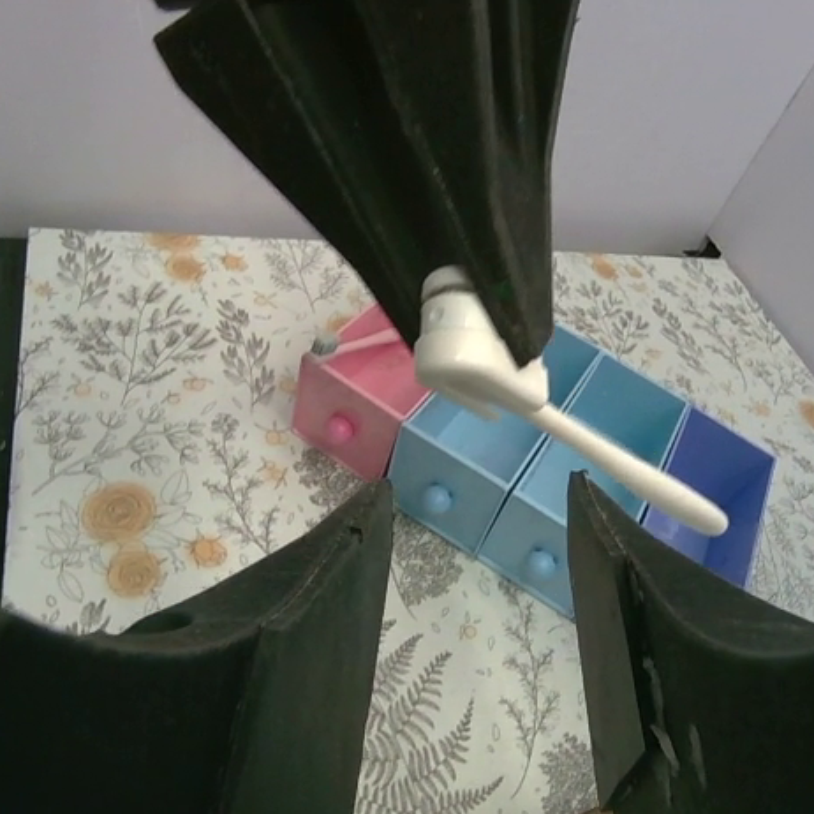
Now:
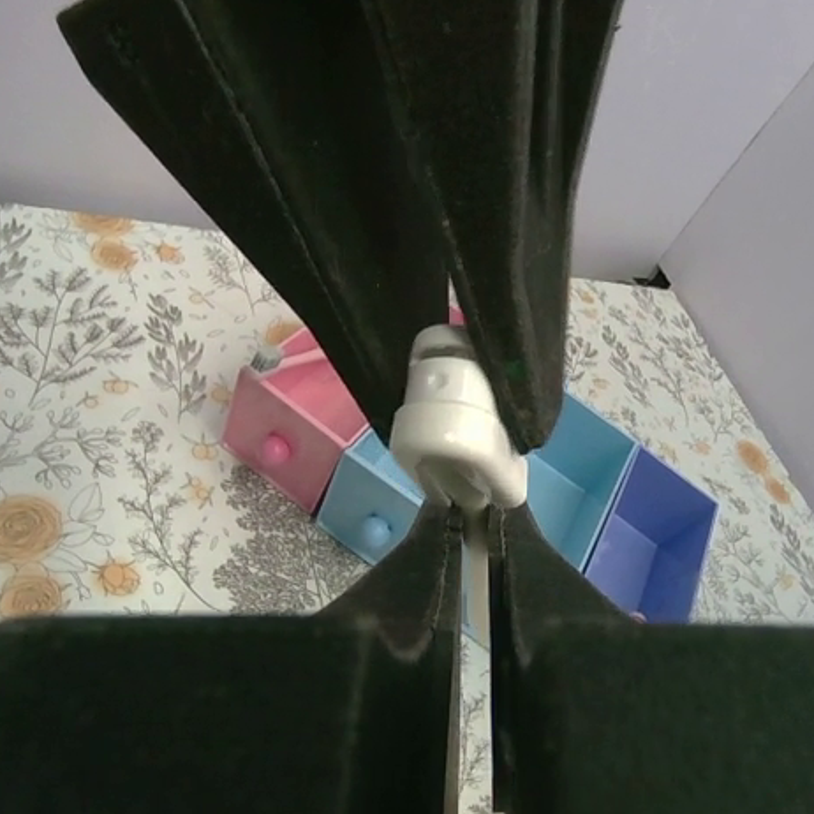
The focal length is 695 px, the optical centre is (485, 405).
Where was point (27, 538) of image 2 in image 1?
[127, 519]
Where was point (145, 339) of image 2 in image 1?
[217, 340]
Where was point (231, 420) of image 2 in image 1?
[298, 406]
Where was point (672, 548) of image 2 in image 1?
[733, 507]
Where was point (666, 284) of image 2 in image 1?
[717, 254]
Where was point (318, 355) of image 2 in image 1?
[373, 338]
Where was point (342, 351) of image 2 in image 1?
moved
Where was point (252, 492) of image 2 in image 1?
[322, 472]
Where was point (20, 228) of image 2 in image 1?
[103, 251]
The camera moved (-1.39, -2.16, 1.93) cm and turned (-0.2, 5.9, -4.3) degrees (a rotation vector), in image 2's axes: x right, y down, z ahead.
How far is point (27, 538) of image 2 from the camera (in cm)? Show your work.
Match in image 1: (127, 519)
Lens distortion: small
Corrected for the turn = (127, 519) rotated by (0.2, -5.9, 4.3) degrees = (23, 492)
Shift in y = 492 - 538 = -46 px
Pixels from centre = 492 - 405 = 87 px
Depth = (focal length * move down - pixels from centre * move ahead) / shift = (695 * (-2.16) - 87 * 1.93) / (-46) = (-1501.2 - 167.91) / (-46) = -1669.11 / (-46) = 36.3 cm
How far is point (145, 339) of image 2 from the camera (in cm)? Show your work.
Match in image 1: (217, 340)
Lens distortion: small
Corrected for the turn = (217, 340) rotated by (0.2, -5.9, 4.3) degrees = (137, 311)
Shift in y = 311 - 339 = -28 px
Pixels from centre = 311 - 405 = -94 px
Depth = (focal length * move down - pixels from centre * move ahead) / shift = (695 * (-2.16) - (-94) * 1.93) / (-28) = (-1501.2 - (-181.42)) / (-28) = -1319.78 / (-28) = 47.1 cm
